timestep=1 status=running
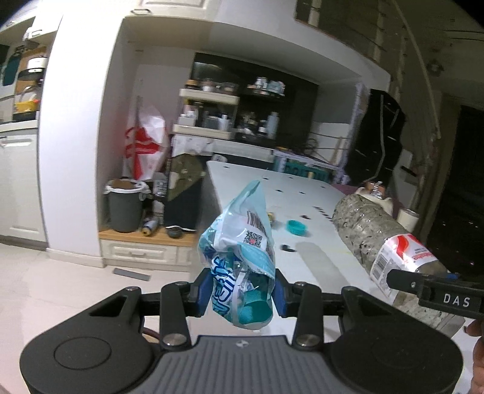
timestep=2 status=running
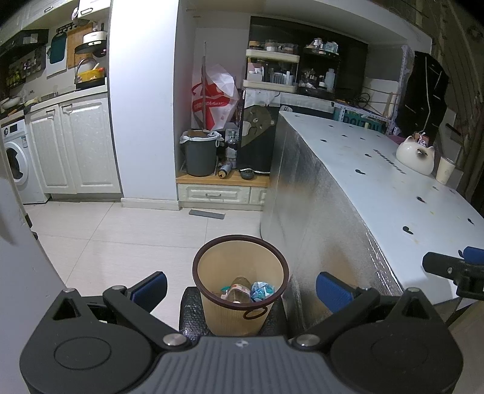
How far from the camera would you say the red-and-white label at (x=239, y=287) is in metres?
0.6 m
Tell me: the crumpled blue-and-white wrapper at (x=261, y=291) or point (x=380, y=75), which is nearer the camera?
the crumpled blue-and-white wrapper at (x=261, y=291)
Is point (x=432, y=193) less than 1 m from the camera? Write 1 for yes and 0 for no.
1
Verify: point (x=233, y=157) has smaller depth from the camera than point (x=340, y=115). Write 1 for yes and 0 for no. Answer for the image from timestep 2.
0
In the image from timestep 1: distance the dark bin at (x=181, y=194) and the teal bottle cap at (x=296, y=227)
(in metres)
0.9 m
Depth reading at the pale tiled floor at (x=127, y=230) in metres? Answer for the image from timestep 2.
1.4 m
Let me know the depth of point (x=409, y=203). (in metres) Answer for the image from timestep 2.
0.5 m
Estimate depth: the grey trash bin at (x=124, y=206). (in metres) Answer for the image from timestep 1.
1.2 m
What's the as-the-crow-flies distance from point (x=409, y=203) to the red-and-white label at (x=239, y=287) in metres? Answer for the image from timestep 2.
0.5 m
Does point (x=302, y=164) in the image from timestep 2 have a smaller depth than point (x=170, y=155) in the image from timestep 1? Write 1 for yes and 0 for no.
1
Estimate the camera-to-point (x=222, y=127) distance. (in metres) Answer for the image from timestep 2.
1.5 m
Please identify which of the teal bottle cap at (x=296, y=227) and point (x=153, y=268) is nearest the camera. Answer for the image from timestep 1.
the teal bottle cap at (x=296, y=227)
